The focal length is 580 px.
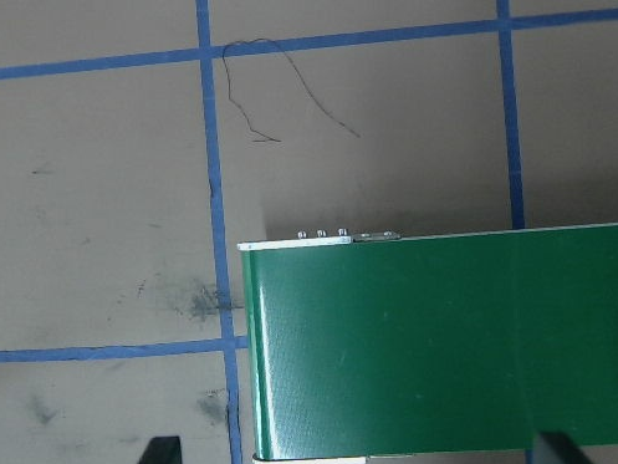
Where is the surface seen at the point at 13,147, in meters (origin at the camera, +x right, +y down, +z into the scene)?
(-0.250, -0.072, 0.487)

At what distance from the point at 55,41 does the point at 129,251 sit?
187 mm

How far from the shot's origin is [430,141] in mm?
465

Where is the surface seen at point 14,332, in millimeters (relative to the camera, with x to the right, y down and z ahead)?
(-252, 86, 490)

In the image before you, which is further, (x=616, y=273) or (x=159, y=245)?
(x=159, y=245)

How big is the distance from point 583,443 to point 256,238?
285mm

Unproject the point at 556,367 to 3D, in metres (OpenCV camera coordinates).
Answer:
(0.173, 0.095, 0.400)

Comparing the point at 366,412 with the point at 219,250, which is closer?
the point at 366,412

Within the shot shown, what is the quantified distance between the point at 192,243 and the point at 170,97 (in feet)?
0.400

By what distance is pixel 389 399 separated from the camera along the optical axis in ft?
1.331

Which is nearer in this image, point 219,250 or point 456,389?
point 456,389

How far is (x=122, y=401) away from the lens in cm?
48.5

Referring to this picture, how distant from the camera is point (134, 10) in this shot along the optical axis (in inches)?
18.84

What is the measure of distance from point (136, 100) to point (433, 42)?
0.813 feet

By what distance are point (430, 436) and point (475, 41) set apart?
30.5cm

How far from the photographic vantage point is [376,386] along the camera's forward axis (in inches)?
15.99

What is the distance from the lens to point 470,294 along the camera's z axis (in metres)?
0.402

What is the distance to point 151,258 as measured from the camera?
481mm

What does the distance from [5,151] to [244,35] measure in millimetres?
225

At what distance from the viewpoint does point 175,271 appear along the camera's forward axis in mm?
480

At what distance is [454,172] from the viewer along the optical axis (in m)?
0.464
